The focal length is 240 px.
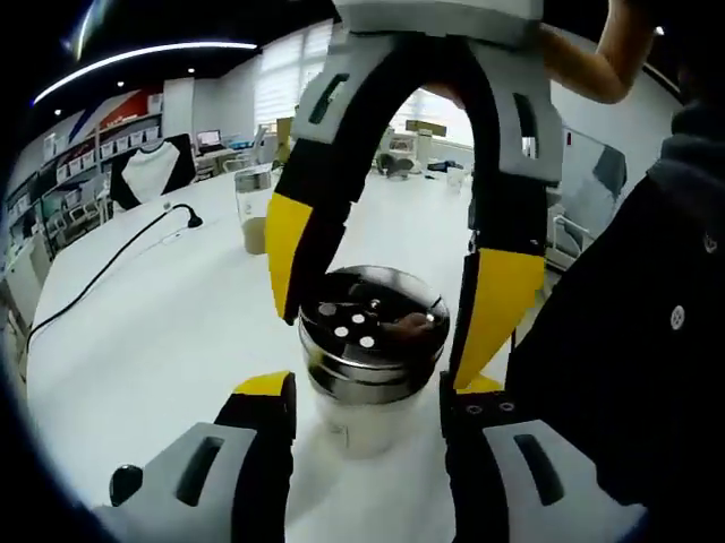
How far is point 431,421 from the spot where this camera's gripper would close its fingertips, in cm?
8.6

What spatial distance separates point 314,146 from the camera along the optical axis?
0.244 feet

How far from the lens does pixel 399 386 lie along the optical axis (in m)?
0.08

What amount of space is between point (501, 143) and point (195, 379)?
254 mm

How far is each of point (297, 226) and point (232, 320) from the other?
19.9cm

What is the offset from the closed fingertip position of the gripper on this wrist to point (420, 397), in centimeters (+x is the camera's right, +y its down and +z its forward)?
(4.3, 5.3, 4.5)

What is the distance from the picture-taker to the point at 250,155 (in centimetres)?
233.5

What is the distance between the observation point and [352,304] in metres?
0.09

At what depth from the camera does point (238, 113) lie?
10.771 feet

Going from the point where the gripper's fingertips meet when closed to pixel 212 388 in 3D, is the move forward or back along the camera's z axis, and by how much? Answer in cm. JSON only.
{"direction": "forward", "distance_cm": 2.5}

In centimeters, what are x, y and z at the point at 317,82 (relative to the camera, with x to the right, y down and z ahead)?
(-2.1, -7.6, 7.3)

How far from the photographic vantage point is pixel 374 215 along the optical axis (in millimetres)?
499

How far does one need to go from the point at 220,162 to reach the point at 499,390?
3348mm

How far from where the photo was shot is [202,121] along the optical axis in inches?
126.51

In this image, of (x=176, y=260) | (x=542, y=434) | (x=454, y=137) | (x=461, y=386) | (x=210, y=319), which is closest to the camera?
(x=542, y=434)

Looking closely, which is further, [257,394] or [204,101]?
[204,101]

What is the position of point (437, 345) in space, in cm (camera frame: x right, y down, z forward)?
(2.4, 2.7, 7.9)

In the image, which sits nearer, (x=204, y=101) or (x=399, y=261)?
(x=399, y=261)

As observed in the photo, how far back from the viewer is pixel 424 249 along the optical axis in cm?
38.4

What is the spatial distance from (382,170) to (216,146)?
284.4cm

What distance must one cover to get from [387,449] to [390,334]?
117 mm

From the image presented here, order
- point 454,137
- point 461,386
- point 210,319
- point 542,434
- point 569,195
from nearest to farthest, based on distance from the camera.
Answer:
point 542,434 < point 461,386 < point 210,319 < point 569,195 < point 454,137

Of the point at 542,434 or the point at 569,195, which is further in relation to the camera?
the point at 569,195

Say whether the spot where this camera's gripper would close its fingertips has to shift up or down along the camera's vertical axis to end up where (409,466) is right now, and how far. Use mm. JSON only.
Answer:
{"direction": "down", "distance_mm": 84}

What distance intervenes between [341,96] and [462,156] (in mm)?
2327

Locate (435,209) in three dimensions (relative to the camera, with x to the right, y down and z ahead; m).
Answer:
(0.166, -0.152, 0.580)

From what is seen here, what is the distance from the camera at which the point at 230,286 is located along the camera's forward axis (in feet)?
0.87
